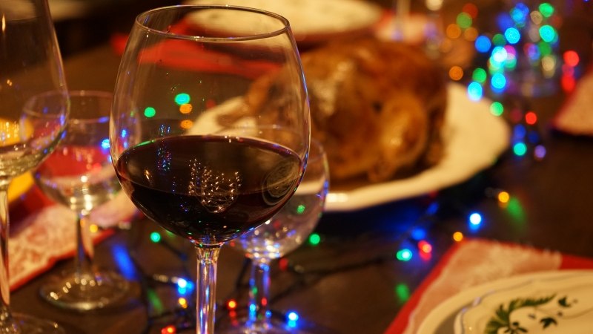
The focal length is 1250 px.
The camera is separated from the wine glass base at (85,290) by 87.1 cm.
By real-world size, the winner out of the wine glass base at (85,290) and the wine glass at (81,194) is the wine glass.
